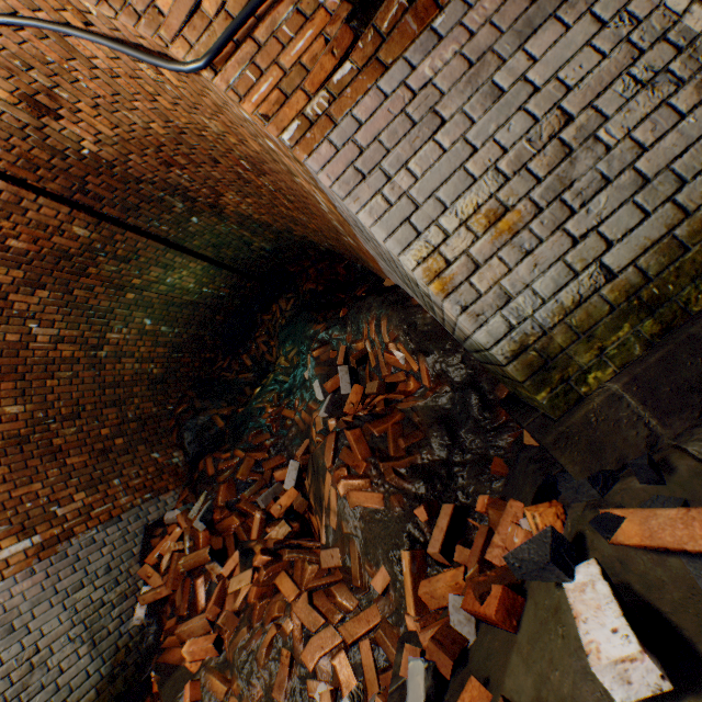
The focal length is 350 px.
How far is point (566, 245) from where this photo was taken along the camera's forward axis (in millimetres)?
1374

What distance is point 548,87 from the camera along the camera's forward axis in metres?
1.40

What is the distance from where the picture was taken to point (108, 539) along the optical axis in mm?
4242

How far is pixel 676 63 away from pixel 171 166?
3.84m

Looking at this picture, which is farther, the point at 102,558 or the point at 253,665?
the point at 102,558

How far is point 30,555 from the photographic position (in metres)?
3.58

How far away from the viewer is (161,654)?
296cm

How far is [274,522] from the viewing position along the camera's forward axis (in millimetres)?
3670

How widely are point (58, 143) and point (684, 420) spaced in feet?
14.9

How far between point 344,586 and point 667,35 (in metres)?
3.26

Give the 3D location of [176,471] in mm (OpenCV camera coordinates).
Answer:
(-2833, 1945, 5684)

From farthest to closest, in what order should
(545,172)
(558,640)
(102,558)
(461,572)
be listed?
(102,558), (461,572), (545,172), (558,640)

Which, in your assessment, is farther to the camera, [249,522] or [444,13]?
[249,522]

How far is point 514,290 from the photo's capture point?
142cm

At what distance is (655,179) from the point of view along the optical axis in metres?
1.30

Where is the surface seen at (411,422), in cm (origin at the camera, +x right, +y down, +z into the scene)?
(48, 57, 279)

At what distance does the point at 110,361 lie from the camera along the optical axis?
5.20 m

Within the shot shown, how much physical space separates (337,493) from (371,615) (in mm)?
770

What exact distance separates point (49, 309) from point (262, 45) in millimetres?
4244

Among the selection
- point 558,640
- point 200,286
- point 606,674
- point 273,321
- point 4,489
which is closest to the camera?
point 606,674

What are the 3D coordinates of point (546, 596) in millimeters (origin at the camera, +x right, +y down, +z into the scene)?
(673, 843, 1207)

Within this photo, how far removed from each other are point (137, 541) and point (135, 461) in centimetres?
117

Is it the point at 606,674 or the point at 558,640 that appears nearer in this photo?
the point at 606,674
